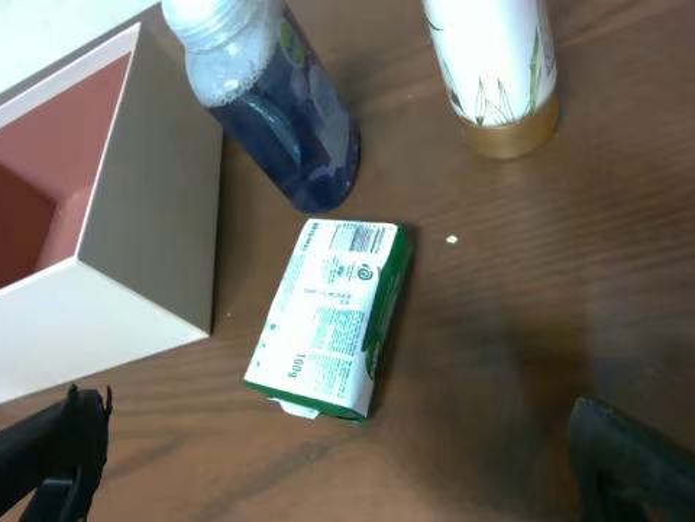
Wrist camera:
Query: Compared with the surface at (504, 181), is the surface at (323, 48) farther from the camera? (yes/no)
Result: yes
Query: What's the distance to the surface at (429, 138) from the camera position in cm? Tell me briefly.
Result: Somewhere near 27.1cm.
Query: Estimate the camera's range to the surface at (542, 226). I need it in cm. Tell me briefly.
Result: Approximately 21.6cm.
Query: dist the surface at (504, 181) to the surface at (624, 444) in cm? Tell me briefly.
Result: It's about 17.7cm.
Query: For this photo, is the surface at (624, 444) or the surface at (521, 282) closer to the camera? Tell me briefly.
Result: The nearer one is the surface at (624, 444).
Query: please estimate depth for the surface at (201, 65)
I need it in cm. Tell me briefly.
Result: Roughly 20.8cm from the viewpoint.
Query: Can you measure the surface at (201, 65) to the surface at (542, 226) in cm? Tell me briefly.
Result: approx 17.0cm
